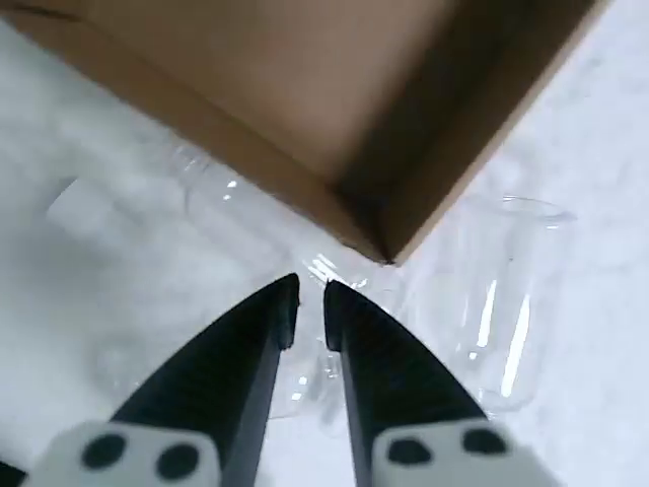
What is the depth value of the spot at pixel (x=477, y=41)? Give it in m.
0.196
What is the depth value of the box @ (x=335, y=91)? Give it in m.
0.201
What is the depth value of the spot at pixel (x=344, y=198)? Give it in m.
0.209
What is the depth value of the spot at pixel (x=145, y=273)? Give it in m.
0.219
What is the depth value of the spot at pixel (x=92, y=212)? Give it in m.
0.209
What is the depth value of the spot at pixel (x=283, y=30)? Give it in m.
0.194
